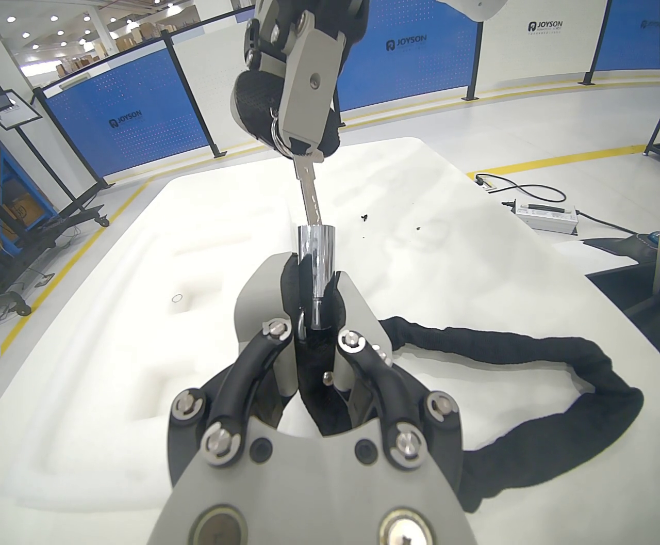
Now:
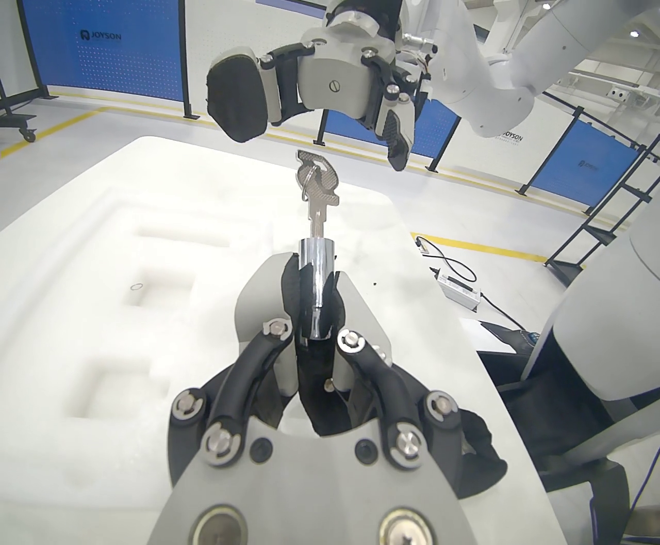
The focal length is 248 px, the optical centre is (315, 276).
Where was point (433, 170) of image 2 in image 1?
[472, 98]
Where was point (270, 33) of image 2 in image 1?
hidden
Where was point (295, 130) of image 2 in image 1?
hidden
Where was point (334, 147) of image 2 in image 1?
[357, 122]
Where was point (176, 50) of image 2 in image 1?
[187, 103]
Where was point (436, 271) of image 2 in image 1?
[511, 204]
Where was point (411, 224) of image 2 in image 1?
[466, 164]
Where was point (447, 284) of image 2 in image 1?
[531, 214]
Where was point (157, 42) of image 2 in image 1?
[169, 103]
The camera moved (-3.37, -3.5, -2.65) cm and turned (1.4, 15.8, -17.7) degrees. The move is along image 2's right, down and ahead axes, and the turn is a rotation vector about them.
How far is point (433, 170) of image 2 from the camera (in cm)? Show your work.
In image 1: (472, 98)
Lens distortion: too large to triangulate
Depth ≈ 301.4 cm
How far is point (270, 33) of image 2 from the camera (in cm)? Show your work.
In image 1: hidden, so can't triangulate
Depth ≈ 208.0 cm
